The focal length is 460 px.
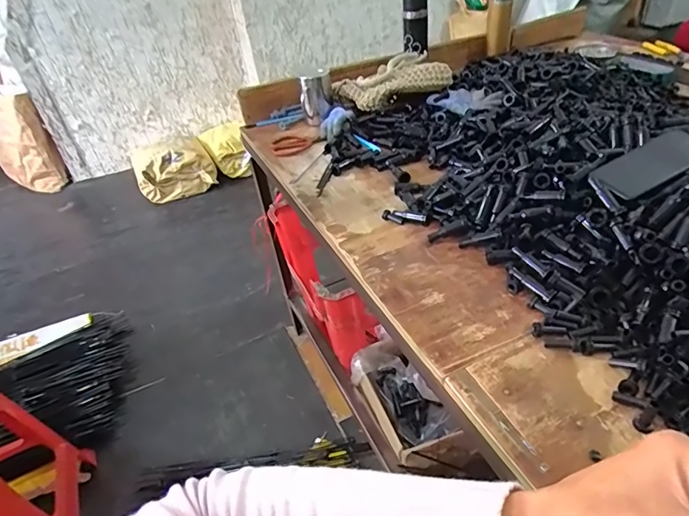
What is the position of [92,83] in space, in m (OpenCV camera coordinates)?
(-1.327, -0.921, 2.457)

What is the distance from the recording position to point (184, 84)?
2.528m

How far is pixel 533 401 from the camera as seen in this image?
1.586 ft

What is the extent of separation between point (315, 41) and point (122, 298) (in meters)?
1.626

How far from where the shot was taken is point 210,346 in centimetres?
166.4

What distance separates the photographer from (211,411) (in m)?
1.427

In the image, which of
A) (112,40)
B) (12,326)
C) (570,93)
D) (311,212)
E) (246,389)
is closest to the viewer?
(311,212)

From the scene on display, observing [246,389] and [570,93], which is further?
[246,389]

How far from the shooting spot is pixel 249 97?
1.125 meters

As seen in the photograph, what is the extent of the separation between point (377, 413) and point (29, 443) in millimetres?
907

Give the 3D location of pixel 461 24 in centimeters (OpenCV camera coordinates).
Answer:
(64.1, -128.1, 252.1)

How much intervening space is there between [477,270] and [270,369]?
1011 mm

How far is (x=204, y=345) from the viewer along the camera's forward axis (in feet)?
5.417

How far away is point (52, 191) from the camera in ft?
8.241

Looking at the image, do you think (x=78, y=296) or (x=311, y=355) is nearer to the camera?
(x=311, y=355)

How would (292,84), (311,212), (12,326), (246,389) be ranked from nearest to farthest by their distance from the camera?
(311,212) → (292,84) → (246,389) → (12,326)

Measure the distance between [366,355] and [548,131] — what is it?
0.678m

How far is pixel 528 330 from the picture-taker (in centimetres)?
55.5

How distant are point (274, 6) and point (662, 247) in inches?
89.57

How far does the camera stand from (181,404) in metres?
1.444

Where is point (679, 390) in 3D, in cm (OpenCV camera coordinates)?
(33.2, 13.2, 44.9)

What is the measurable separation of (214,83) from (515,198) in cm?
235.2

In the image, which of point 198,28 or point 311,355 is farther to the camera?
point 198,28
